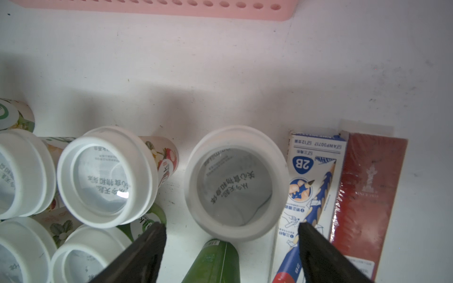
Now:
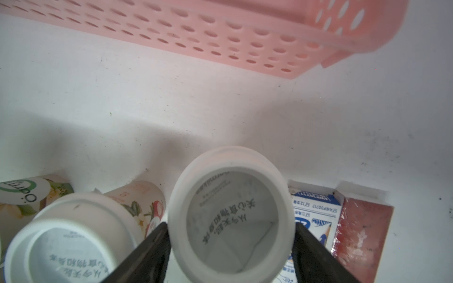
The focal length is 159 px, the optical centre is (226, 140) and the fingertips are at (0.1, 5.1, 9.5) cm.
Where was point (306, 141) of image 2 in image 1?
[305, 83]
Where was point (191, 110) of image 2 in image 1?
[193, 67]
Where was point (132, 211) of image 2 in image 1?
[147, 145]
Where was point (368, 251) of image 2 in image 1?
[380, 188]
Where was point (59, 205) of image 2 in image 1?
[90, 132]
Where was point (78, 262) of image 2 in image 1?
[107, 181]
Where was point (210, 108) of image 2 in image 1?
[210, 63]
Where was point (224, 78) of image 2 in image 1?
[221, 32]
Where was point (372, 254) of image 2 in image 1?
[384, 190]
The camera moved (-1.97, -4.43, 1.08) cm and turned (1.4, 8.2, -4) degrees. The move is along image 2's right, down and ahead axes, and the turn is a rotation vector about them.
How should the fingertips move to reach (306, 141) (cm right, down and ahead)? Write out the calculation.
Same point in image 1: (305, 83)
Lens distortion: small, but non-square pixels can throw off triangulation
Estimated depth ≈ 15.5 cm
Right of the camera = (x − centre x) × depth / focal length = (306 − 226) × 15.5 / 159 = 7.8 cm
Down from the camera = (y − centre y) × depth / focal length = (141 − 140) × 15.5 / 159 = 0.1 cm
Offset = (right, down, depth) − fingertips = (7.8, 0.1, 15.5) − (0.1, 5.1, 9.5) = (7.7, -5.0, 6.0) cm
Would the fingertips close on that exact spot? no
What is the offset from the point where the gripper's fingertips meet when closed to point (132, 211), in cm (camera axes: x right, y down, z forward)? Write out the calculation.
Same point in image 1: (147, 145)
Lens distortion: small
Corrected for the turn = (147, 145) rotated by (-1.4, -8.2, 4) degrees = (116, 143)
Parallax in y = 143 − 211 = -68 px
Pixels from centre = 143 − 140 = 3 px
Depth = (focal length × move down − pixels from centre × move ahead) / parallax = (159 × (-4.43) − 3 × 1.08) / (-68) = (-704.37 − 3.24) / (-68) = -707.61 / (-68) = 10.4 cm
Right of the camera ≈ -6.1 cm
Down from the camera ≈ 4.3 cm
Offset = (right, down, depth) − fingertips = (-6.1, 4.3, 10.4) − (0.1, 5.1, 9.5) = (-6.2, -0.8, 0.9) cm
Would the fingertips close on that exact spot? no
